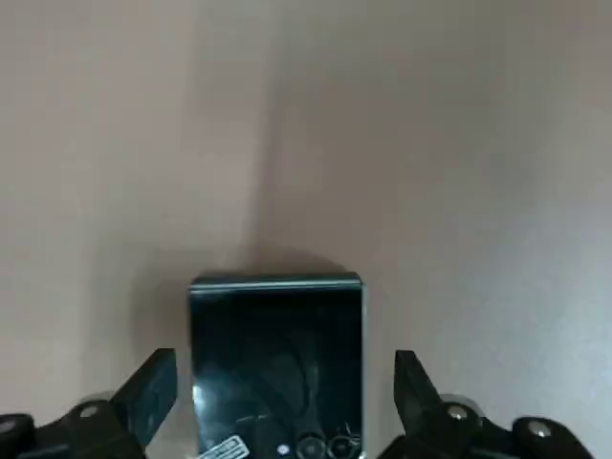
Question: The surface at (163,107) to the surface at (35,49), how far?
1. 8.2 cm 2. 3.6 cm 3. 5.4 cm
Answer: 3. 5.4 cm

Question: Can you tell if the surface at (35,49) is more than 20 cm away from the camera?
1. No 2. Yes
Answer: 1. No

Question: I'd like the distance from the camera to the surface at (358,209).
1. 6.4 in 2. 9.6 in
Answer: 1. 6.4 in

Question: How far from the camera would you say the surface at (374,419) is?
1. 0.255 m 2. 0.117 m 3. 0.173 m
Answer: 3. 0.173 m

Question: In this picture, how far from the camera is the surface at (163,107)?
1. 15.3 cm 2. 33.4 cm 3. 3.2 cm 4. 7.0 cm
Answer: 1. 15.3 cm

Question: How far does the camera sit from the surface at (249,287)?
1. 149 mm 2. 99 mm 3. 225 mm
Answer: 1. 149 mm

